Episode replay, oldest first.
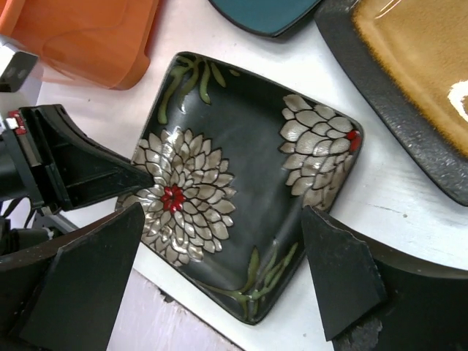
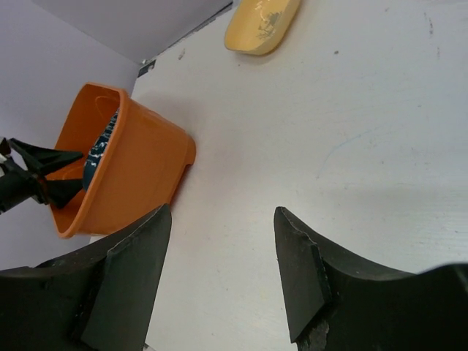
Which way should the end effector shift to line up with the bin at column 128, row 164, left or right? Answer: Left.
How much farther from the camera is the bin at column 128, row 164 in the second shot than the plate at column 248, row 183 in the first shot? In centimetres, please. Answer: 19.9 centimeters.
